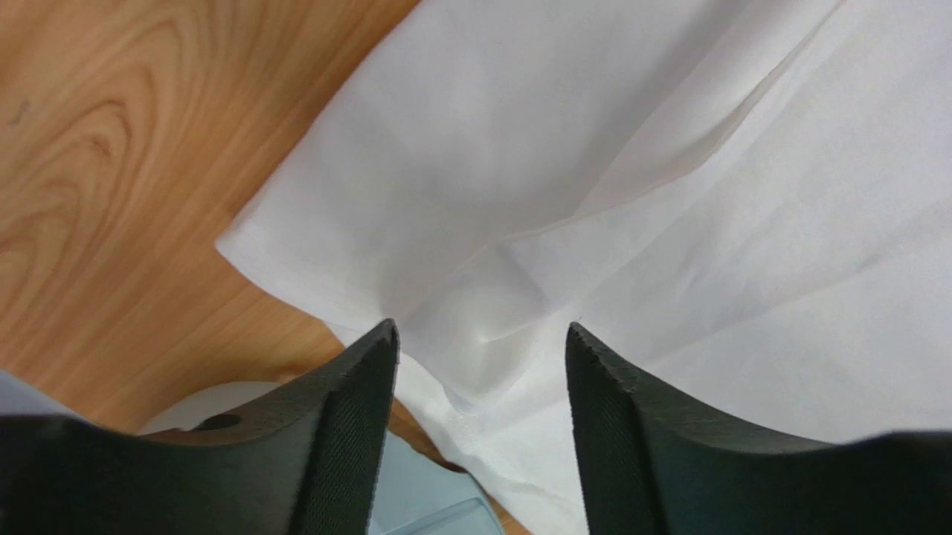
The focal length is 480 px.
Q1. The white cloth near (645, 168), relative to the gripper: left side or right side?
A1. right

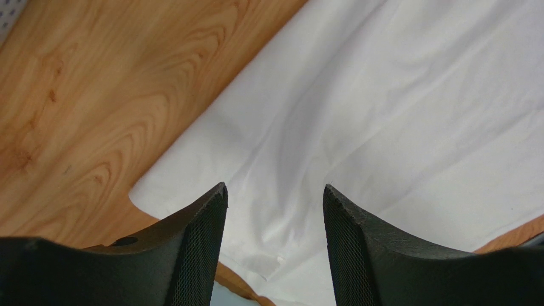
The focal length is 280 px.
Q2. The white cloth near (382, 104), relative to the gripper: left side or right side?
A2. right

